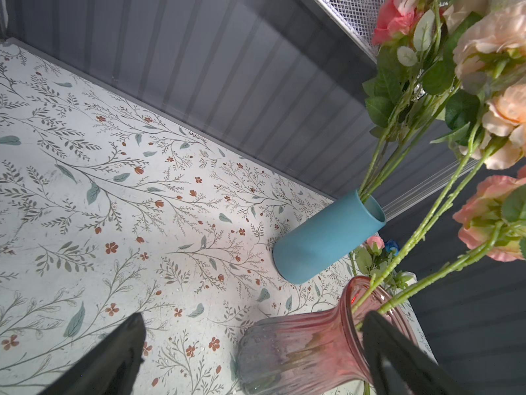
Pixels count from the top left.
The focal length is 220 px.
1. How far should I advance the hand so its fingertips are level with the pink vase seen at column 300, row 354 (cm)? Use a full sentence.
For the fingertips to be even with the pink vase seen at column 300, row 354, the arm must advance 8.5 cm.
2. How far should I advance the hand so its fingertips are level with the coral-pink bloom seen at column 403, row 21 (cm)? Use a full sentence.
For the fingertips to be even with the coral-pink bloom seen at column 403, row 21, the arm must advance 30.4 cm.
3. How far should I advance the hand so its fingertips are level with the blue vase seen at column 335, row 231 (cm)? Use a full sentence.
For the fingertips to be even with the blue vase seen at column 335, row 231, the arm must advance 24.5 cm.
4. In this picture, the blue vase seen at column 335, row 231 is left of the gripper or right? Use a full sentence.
Aligning the TCP with the blue vase seen at column 335, row 231 requires a shift to the right.
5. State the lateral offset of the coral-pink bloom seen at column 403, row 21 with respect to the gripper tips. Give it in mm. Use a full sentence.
Lining my fingers up with the coral-pink bloom seen at column 403, row 21 takes a sideways move of 203 mm right.
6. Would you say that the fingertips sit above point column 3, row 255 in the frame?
No.
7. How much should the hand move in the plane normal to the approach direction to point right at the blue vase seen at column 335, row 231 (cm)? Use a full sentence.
Aligning the claw with the blue vase seen at column 335, row 231 in gripper coordinates takes 13.9 cm right and 12.8 cm down.
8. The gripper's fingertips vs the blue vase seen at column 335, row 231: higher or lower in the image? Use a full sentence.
In the image, the gripper's fingertips appear lower than the blue vase seen at column 335, row 231.
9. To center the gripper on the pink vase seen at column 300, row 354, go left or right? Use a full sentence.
From the hand's current position, the pink vase seen at column 300, row 354 is to the right.
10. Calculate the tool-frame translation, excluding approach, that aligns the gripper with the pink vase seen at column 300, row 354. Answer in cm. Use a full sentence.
The sideways and vertical offset from the gripper's axis to the pink vase seen at column 300, row 354 is 5.3 cm right and 17.2 cm down.
